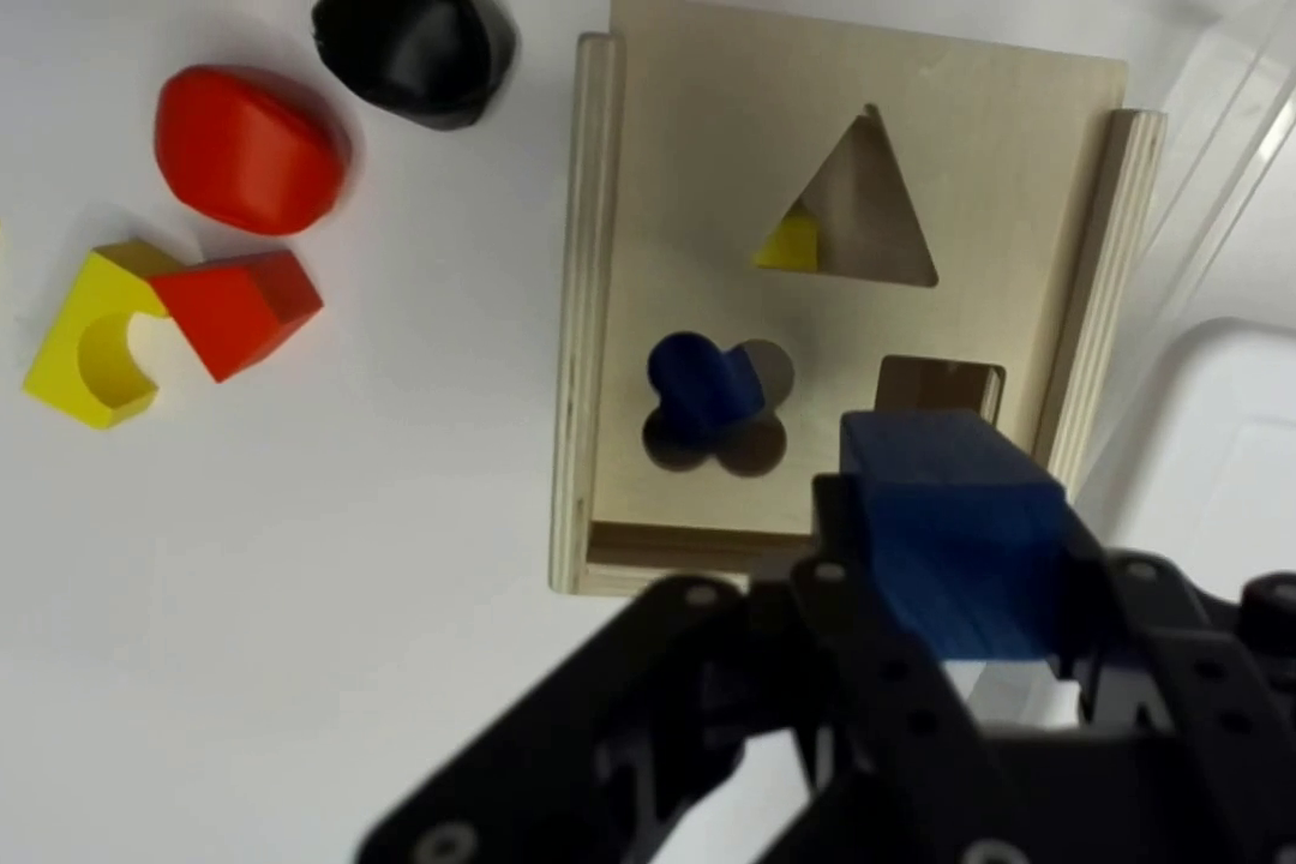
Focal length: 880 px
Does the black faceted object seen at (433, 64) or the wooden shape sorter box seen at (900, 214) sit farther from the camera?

The black faceted object

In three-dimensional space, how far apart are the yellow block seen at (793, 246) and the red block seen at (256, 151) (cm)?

19.0 cm

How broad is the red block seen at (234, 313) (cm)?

4.7 cm

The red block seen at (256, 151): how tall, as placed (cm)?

3.9 cm

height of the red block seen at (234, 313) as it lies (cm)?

3.8 cm

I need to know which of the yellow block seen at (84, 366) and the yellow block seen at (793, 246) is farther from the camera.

The yellow block seen at (84, 366)

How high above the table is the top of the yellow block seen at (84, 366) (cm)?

2.8 cm

